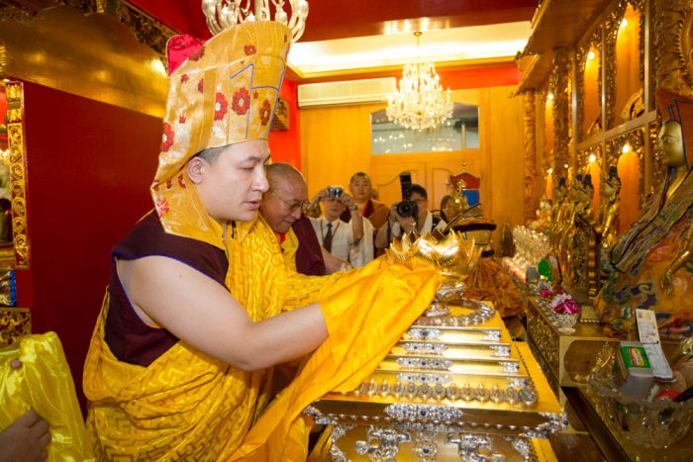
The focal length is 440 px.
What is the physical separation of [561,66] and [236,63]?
15.9ft

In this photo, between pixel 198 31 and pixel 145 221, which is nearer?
pixel 145 221

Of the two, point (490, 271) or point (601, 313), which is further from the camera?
point (490, 271)

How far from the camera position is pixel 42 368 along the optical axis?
3.32 feet

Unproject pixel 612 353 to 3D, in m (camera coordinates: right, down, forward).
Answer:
(1.20, 0.56, 1.98)

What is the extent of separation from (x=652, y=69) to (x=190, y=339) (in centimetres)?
320

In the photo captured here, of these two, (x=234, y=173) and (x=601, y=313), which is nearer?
(x=234, y=173)

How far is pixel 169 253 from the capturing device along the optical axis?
1.04 metres

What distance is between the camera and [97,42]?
3410 millimetres

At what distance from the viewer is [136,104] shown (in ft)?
12.5

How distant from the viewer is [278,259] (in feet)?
5.33

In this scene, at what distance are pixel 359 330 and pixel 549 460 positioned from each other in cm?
58

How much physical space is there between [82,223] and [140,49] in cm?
171

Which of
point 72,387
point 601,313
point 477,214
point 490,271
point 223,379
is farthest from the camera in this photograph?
point 490,271

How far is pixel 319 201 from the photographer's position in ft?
13.1

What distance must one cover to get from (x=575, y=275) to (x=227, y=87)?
102 inches

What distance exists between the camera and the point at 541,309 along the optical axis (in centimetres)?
283

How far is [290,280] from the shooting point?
157cm

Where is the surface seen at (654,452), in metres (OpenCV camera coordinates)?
(1.03, 0.74, 1.46)

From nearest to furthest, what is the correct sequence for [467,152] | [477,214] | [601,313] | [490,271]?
[601,313]
[477,214]
[490,271]
[467,152]

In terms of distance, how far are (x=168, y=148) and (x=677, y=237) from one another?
230cm

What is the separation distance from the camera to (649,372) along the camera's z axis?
1443mm

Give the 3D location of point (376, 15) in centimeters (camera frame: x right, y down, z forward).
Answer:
(33, -235, 476)
